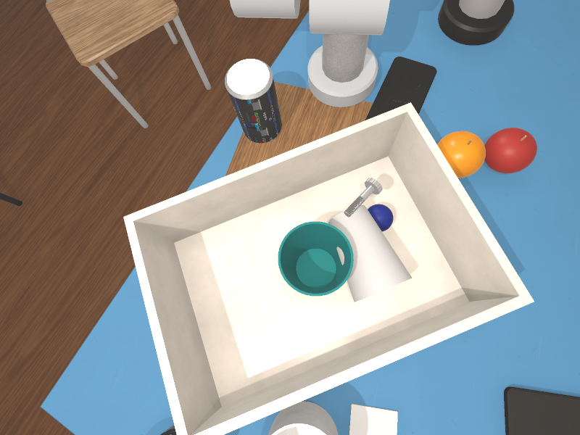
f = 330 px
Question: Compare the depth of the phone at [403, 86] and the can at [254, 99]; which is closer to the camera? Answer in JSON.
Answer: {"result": "can"}

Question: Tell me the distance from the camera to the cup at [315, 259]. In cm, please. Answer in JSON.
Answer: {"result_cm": 47.7}

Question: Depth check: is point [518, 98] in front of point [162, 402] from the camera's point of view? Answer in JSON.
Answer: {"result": false}

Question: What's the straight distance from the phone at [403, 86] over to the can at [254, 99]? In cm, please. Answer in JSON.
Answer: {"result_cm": 26.7}

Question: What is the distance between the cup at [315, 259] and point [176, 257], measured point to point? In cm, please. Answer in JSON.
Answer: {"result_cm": 20.6}

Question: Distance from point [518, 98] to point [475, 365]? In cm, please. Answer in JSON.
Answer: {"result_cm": 42.0}

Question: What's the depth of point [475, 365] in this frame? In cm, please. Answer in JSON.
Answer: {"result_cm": 42.6}

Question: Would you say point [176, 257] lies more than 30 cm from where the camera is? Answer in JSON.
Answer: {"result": true}

